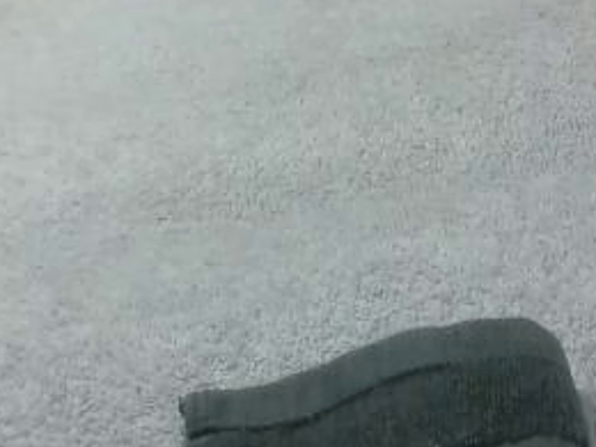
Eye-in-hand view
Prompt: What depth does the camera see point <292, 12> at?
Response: It's 43.9 centimetres away.

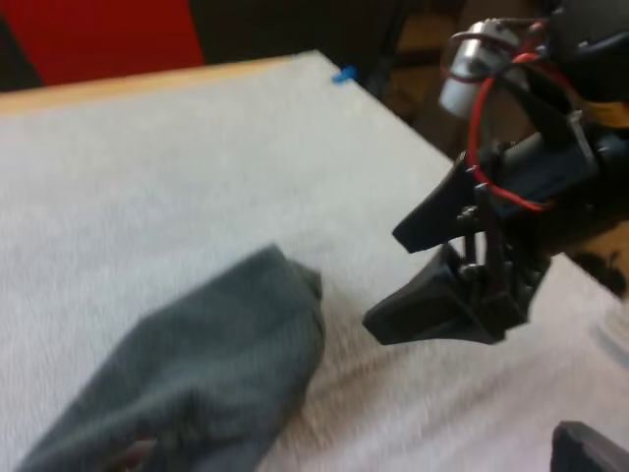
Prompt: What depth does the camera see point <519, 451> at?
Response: It's 43.6 centimetres away.

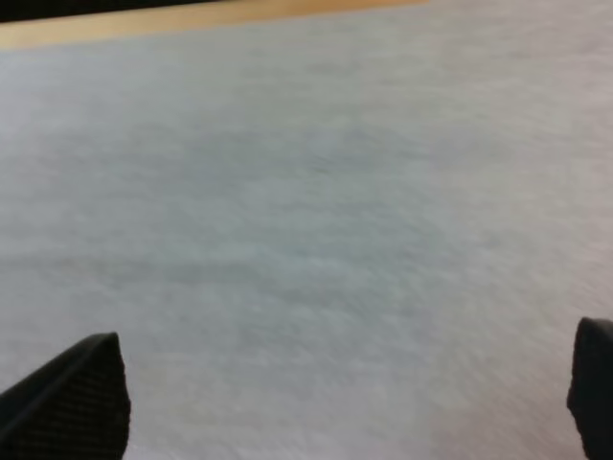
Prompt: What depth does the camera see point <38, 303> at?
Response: It's 49.5 centimetres away.

